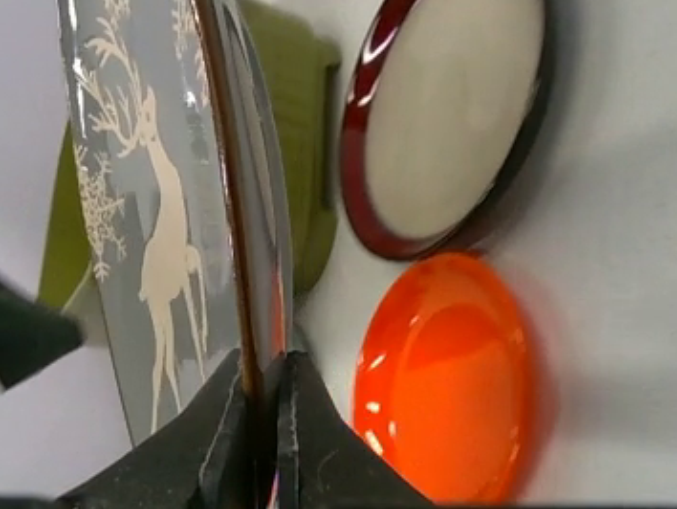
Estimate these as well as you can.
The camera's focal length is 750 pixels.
[INFO] the point at 655,129 depth (from camera): 31.2 cm
[INFO] spatial distance the point at 194,450 to the point at 574,211: 28.7 cm
[INFO] the point at 194,450 camera depth: 8.9 cm
[INFO] lens-to-point at 498,62 distance: 41.5 cm
[INFO] the point at 599,157 observed depth: 33.7 cm
[INFO] depth at the point at 312,85: 57.7 cm
[INFO] line length the point at 498,62 to the point at 599,157: 10.4 cm
[INFO] the point at 339,88 z-depth: 60.1 cm
